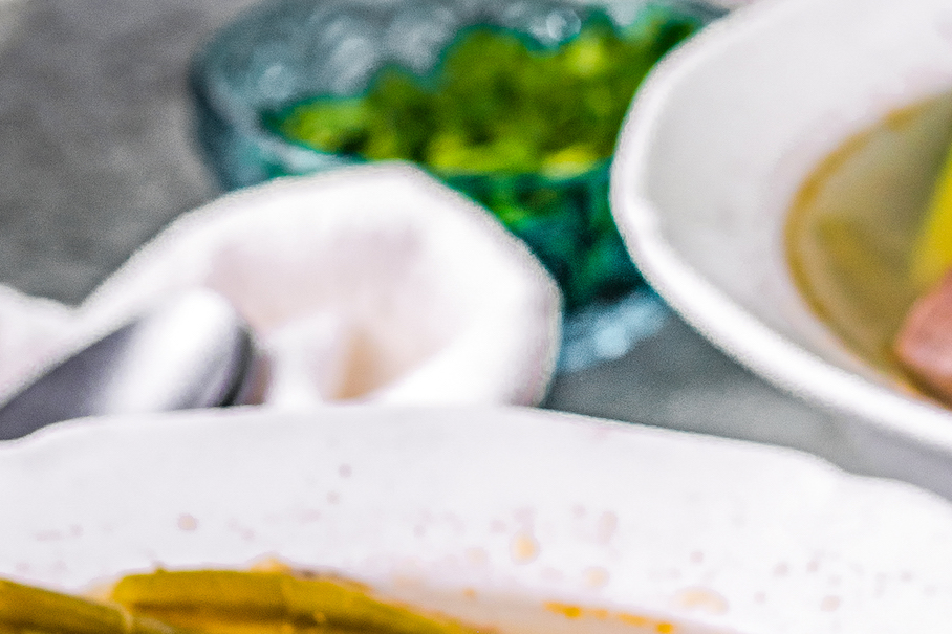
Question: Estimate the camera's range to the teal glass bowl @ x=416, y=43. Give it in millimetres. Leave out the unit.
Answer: 659

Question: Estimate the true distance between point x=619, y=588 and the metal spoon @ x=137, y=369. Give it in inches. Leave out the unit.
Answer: 3.8

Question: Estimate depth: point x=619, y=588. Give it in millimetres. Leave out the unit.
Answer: 441

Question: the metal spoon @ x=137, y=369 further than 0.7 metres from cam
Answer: No

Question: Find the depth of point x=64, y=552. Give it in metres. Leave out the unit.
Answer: 0.435

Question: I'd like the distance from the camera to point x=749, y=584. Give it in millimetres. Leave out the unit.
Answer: 435

